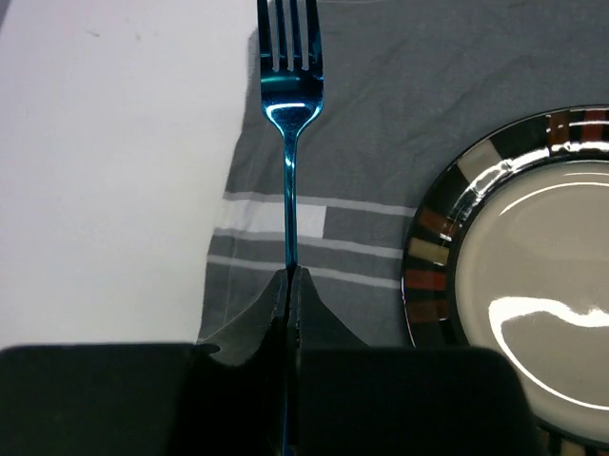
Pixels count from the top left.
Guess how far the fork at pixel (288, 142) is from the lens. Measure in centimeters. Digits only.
16.0
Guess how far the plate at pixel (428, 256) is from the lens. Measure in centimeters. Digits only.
25.2
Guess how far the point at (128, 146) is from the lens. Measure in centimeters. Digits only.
35.3
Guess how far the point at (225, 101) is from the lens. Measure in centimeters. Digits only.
34.1
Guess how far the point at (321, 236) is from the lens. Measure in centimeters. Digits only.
27.8
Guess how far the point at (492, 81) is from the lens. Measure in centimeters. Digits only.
27.8
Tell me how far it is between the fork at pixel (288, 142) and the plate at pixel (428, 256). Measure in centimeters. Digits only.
13.9
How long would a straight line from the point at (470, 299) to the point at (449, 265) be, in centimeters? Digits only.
2.6
